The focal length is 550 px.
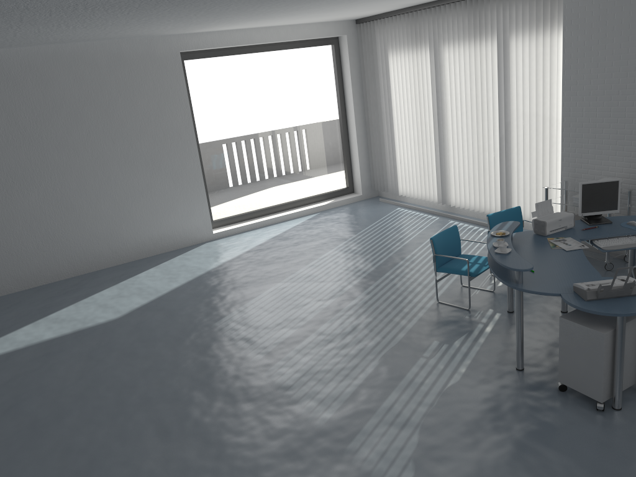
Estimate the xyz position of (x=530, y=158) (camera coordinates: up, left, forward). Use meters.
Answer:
(1.04, -2.76, 7.16)

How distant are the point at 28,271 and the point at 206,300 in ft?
9.85

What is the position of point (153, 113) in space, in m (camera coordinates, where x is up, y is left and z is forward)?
(1.86, 2.45, 8.20)

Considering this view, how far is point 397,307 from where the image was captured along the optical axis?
581cm

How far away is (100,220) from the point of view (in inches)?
320

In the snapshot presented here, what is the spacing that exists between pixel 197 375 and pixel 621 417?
11.1ft

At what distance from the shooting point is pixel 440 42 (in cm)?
805

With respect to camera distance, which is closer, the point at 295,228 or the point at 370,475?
the point at 370,475

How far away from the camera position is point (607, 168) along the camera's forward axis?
6234mm

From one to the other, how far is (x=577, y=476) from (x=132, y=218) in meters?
6.90

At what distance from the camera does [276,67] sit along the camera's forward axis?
30.8ft

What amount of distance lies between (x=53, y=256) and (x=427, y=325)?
5.51m

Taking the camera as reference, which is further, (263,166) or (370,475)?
(263,166)

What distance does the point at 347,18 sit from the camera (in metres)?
9.22

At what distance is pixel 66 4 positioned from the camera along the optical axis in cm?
431

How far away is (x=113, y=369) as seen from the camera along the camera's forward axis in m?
5.25

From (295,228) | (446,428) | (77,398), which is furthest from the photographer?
(295,228)

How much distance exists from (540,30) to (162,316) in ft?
18.4

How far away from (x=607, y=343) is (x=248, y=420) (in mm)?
2617

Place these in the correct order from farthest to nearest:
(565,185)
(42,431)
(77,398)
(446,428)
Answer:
(565,185) → (77,398) → (42,431) → (446,428)

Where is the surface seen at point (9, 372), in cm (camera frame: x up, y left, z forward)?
(-133, 306, 545)

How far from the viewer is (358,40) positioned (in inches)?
382

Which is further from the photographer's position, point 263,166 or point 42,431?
point 263,166
